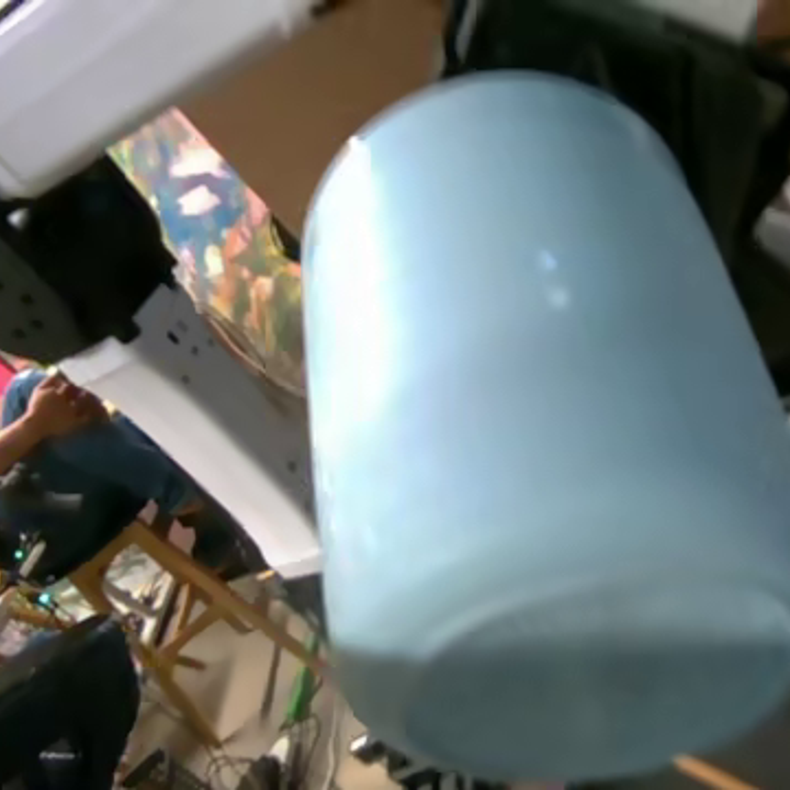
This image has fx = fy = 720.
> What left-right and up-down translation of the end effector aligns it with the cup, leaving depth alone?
0.01 m right, 0.04 m up
